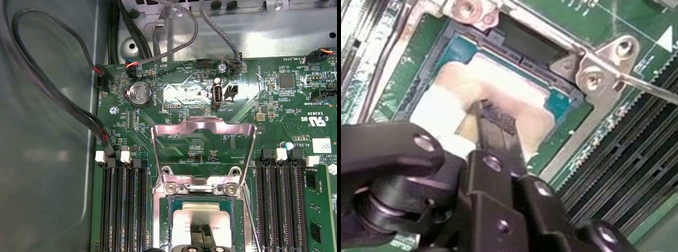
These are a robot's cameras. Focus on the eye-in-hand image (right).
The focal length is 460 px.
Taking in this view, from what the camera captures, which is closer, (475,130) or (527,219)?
(527,219)

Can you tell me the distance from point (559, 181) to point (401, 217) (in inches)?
3.24

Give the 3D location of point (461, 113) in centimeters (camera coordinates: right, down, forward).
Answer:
(-1.6, -0.4, 15.2)

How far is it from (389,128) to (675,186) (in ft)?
0.394

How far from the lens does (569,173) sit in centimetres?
17.7

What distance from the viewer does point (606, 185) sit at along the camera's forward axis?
0.589ft

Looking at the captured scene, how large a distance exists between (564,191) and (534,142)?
0.031 m

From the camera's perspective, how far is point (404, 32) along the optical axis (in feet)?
0.465

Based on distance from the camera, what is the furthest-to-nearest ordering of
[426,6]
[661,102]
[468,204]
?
[661,102], [426,6], [468,204]

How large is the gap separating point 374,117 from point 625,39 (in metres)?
0.085

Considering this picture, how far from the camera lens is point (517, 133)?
152mm

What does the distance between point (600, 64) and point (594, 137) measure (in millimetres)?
31

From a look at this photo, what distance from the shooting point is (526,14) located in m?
0.139

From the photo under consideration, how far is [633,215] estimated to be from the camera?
0.189m

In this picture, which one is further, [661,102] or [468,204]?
[661,102]

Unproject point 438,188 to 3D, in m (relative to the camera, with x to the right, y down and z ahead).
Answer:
(-0.017, 0.015, 0.109)

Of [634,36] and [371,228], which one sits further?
[634,36]

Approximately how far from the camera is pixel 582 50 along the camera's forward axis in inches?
5.81

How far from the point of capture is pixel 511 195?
116mm

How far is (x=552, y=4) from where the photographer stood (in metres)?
0.144

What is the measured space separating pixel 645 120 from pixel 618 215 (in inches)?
1.78

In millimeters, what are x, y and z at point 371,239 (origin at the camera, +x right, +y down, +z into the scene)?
(-34, 28, 108)

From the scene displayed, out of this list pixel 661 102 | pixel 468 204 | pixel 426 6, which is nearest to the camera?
pixel 468 204
